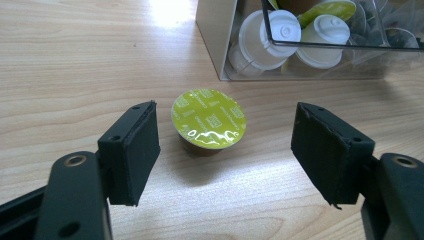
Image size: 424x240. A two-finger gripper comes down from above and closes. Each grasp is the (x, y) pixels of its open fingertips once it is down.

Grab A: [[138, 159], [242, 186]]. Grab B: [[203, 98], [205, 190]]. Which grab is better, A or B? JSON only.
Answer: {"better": "B", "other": "slips"}

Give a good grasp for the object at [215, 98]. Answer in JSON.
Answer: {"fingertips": [[157, 122], [247, 152]]}

